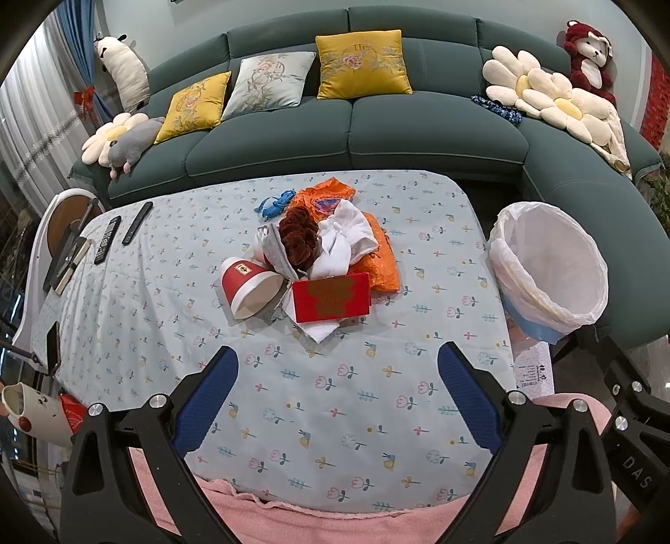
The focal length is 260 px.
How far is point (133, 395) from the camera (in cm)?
27.9
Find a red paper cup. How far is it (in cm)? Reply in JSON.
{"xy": [250, 286], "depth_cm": 33.1}
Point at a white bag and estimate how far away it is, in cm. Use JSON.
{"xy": [550, 269], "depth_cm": 42.7}
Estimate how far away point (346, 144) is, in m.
0.82
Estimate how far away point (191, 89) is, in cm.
101.7
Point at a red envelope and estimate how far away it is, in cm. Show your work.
Position in the image: (338, 297)
Opposite edges: (294, 303), (370, 293)
Apparent size = √((370 - 294)² + (303 - 293)²) = 77 px
True size ≈ 9.0 cm
Distance from the camera = focal length × true size / apparent size = 260 × 9.0 / 77 = 30.4 cm
